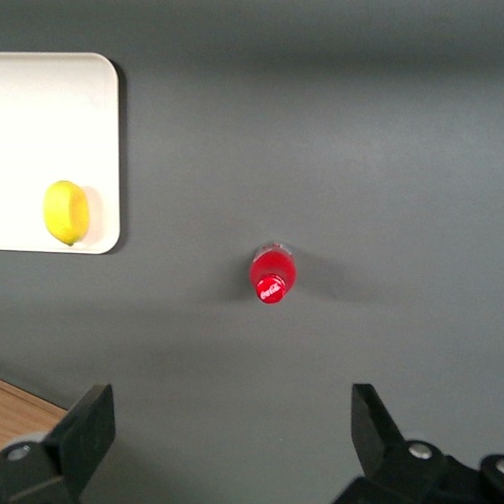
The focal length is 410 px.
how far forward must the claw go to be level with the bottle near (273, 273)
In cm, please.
It's 24.5 centimetres.
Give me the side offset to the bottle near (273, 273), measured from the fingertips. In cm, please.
Roughly 2.8 centimetres to the right.
